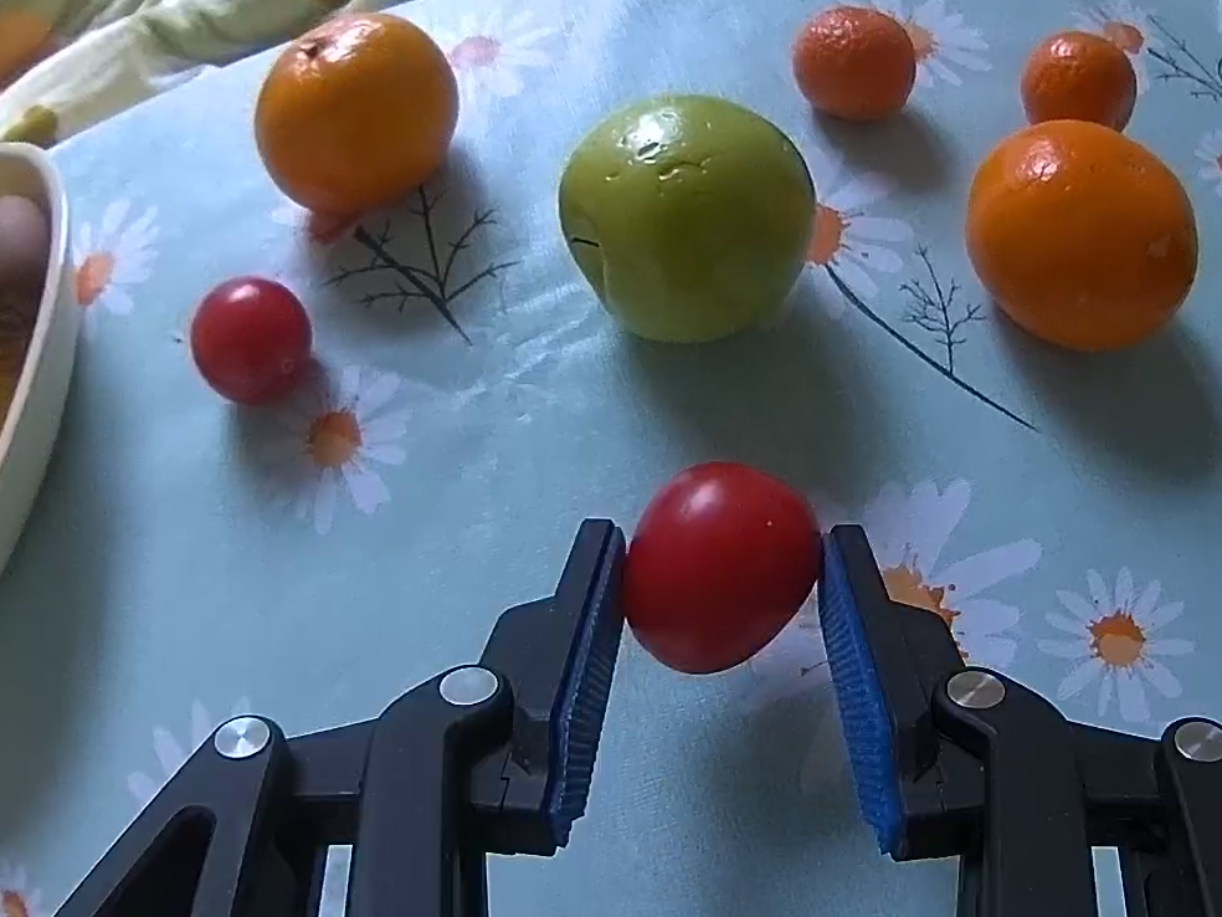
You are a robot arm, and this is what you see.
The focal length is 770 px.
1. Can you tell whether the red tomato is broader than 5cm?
No
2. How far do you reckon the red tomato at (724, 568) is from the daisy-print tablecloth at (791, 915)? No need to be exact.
7cm
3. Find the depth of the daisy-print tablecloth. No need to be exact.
12cm
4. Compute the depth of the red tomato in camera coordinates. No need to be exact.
11cm
